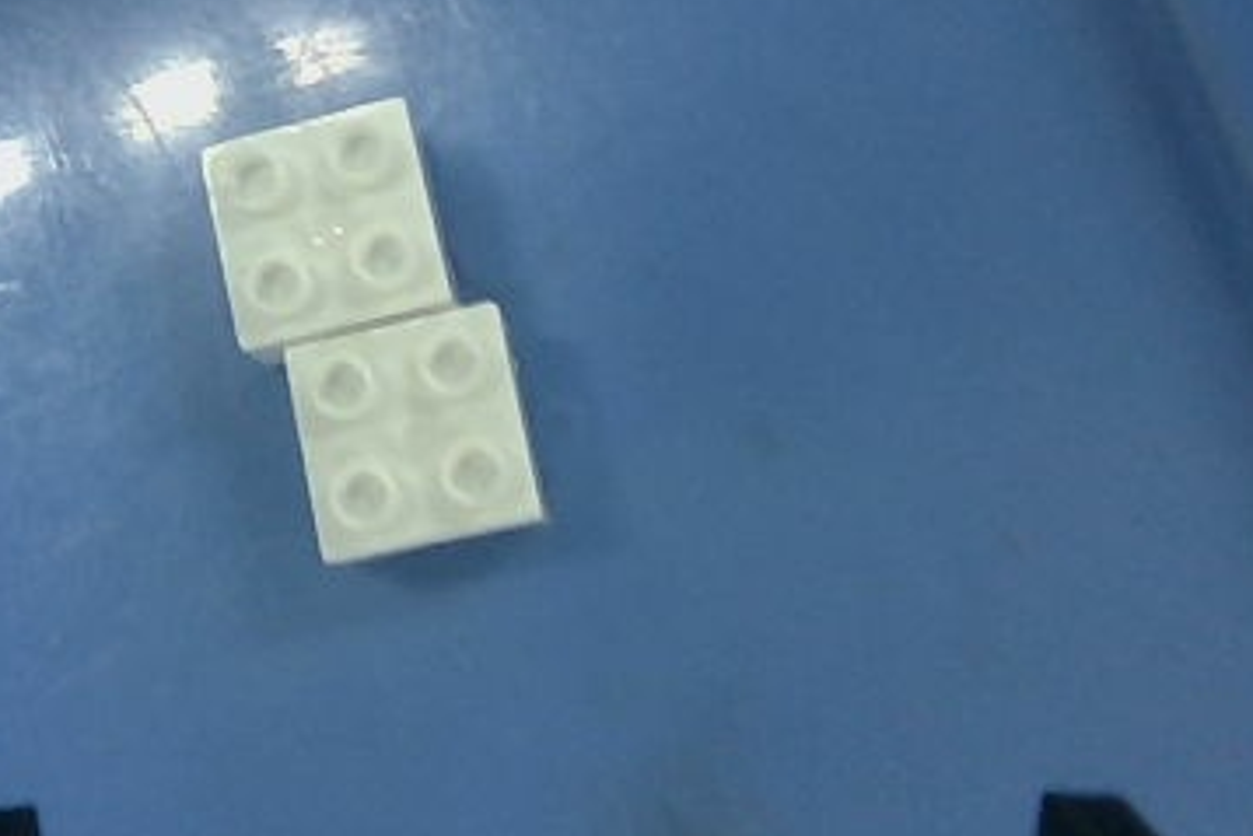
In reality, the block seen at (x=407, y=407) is 31 mm wide.
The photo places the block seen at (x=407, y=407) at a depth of 226 mm.
